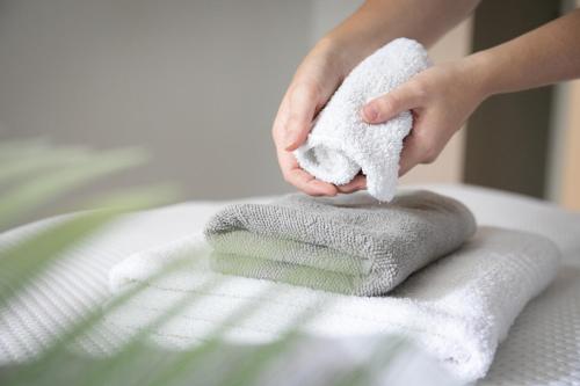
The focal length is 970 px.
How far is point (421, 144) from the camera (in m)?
0.98
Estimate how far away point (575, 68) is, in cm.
109.2
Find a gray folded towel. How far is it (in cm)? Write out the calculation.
Pixel: (338, 239)
Endpoints: (212, 246), (475, 230)
Span in the image = √((475 - 212)² + (246 - 230)²) = 263 px
True span ≈ 24.5 cm
Distance from the camera = focal length · true span / span in the image = 970 · 24.5 / 263 = 90.4 cm
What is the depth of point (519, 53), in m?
1.04
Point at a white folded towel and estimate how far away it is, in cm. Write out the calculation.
Pixel: (408, 311)
Endpoints: (106, 321), (551, 279)
Span in the image = √((551 - 106)² + (321 - 279)²) = 447 px
True span ≈ 39.2 cm
Distance from the camera = focal length · true span / span in the image = 970 · 39.2 / 447 = 85.1 cm
